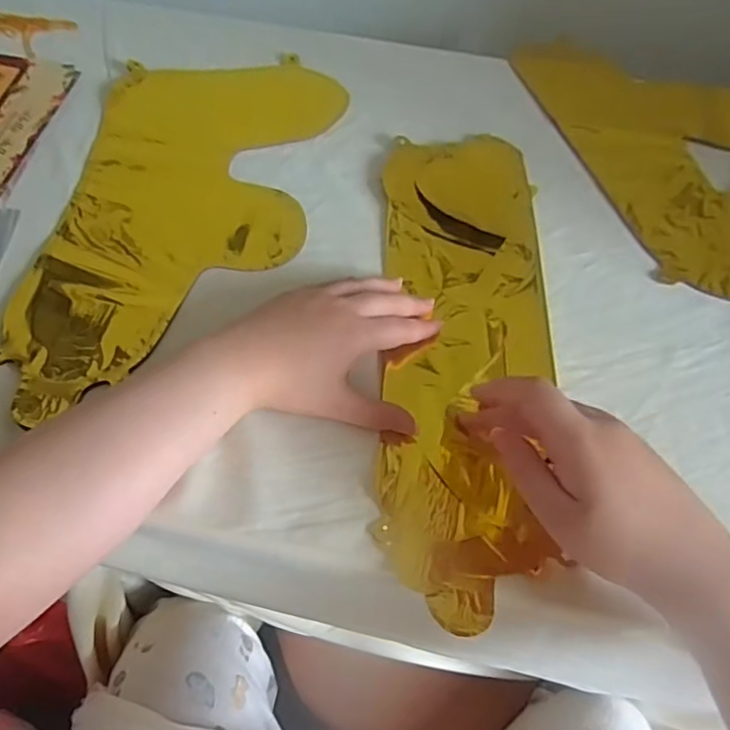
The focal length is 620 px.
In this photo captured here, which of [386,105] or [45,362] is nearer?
[45,362]

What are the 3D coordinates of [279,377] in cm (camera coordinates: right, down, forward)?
(-5.7, 1.0, 39.4)

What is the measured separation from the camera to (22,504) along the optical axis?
0.977 feet

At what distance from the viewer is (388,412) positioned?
41.5cm

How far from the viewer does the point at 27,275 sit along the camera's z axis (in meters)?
0.45

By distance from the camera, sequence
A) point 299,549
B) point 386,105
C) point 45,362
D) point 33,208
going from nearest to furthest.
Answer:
point 299,549
point 45,362
point 33,208
point 386,105

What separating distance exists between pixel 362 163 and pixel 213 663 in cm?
46.5

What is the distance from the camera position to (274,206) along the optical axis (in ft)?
1.75

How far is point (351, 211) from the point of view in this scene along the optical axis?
541 millimetres

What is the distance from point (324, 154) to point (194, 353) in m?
0.28

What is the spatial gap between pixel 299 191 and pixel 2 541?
375 mm

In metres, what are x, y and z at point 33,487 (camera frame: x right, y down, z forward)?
(-0.178, 0.065, 0.305)

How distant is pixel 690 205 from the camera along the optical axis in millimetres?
602

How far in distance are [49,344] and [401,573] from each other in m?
0.29

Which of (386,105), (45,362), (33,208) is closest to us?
(45,362)

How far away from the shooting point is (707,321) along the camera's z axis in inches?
20.62

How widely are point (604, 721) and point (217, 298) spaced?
0.50 meters

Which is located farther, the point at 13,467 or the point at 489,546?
the point at 489,546

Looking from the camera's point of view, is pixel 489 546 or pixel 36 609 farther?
pixel 489 546

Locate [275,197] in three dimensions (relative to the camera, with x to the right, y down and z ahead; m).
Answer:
(-0.081, -0.140, 0.541)

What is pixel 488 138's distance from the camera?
2.024 ft

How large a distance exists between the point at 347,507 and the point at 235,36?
52.1cm

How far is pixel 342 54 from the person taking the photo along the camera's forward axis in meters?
0.66
